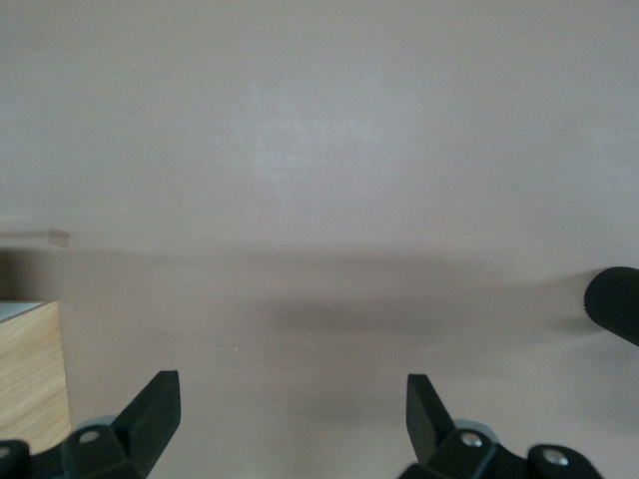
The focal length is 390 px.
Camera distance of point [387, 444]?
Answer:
Around 59.2 centimeters
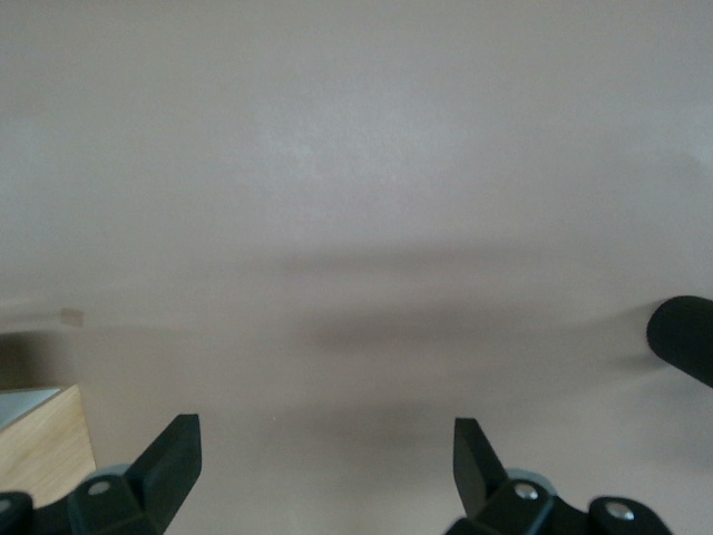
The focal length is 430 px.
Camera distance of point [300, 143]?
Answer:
Around 52.9 centimeters
